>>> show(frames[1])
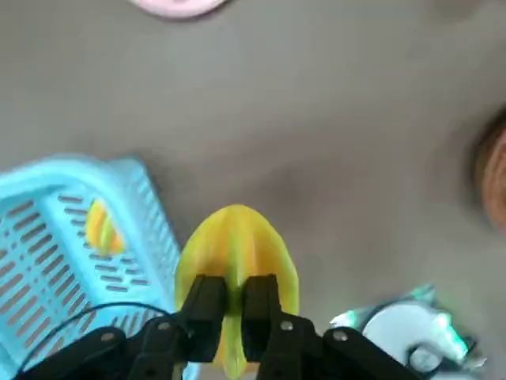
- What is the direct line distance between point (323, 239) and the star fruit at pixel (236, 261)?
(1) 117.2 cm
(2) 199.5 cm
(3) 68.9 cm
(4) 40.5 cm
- 4
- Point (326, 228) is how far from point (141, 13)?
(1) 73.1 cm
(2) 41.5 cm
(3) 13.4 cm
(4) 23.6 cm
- 2
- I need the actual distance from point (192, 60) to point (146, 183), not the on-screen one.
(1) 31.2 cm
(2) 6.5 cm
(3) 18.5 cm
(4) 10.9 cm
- 3
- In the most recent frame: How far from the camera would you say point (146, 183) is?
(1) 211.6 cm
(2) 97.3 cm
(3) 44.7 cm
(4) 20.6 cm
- 3
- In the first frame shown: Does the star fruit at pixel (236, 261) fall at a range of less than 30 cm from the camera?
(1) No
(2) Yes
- 2
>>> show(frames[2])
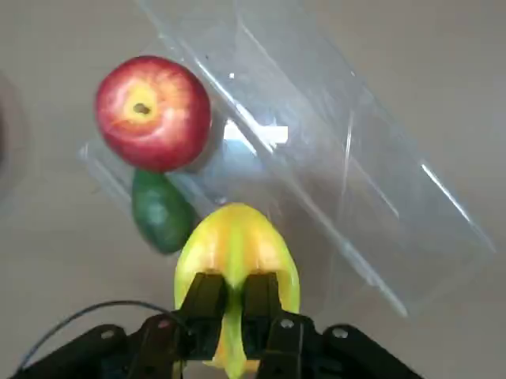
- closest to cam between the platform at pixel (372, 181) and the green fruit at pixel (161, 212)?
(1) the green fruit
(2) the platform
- 1
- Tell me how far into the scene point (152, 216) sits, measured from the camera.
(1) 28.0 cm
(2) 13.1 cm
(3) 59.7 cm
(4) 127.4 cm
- 1
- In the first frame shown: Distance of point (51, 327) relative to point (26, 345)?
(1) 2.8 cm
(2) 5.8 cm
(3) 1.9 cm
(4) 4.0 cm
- 4
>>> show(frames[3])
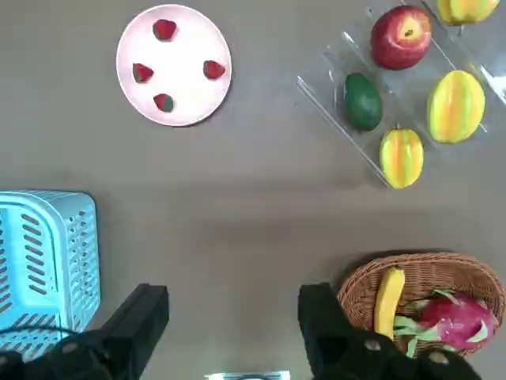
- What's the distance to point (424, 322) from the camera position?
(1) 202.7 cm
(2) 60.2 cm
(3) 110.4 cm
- 2
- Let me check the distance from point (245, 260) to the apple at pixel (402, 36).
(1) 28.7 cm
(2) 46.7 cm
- 2
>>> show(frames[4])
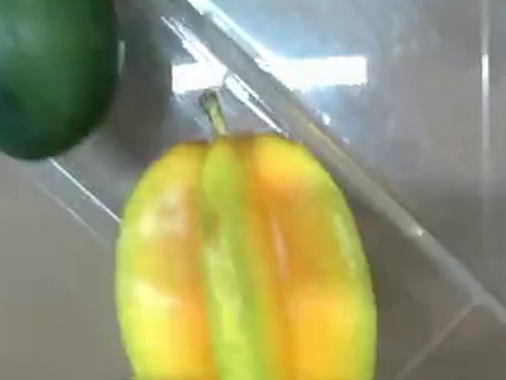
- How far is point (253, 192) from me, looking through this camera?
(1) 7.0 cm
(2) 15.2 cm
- 2
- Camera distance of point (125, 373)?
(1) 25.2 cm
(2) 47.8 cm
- 1
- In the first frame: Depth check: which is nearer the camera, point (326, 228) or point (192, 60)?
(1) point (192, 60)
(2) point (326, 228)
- 1
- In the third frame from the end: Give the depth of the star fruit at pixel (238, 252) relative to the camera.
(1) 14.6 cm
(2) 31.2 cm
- 1
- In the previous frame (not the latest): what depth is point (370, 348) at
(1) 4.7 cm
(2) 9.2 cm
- 2
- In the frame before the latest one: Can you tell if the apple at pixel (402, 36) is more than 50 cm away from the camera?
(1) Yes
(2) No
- 2
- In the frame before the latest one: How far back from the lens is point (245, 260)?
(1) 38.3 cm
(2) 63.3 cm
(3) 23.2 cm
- 2
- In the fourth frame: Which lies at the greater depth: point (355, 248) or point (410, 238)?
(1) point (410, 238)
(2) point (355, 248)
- 1
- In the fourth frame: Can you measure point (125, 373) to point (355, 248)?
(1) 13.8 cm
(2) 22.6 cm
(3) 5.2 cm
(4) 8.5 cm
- 1
